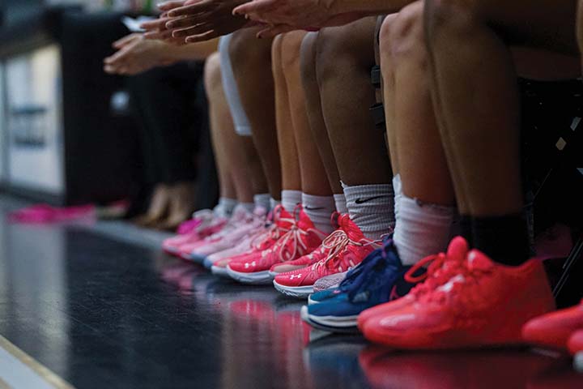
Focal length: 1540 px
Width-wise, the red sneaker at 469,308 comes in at 0.11 metres.
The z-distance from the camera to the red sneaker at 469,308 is 2.13 metres.
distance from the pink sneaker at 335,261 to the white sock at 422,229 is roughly 0.37 metres
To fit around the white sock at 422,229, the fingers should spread 0.09 metres.
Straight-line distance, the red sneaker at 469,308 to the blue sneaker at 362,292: 0.22 metres.
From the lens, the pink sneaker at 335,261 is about 2.62 metres away.
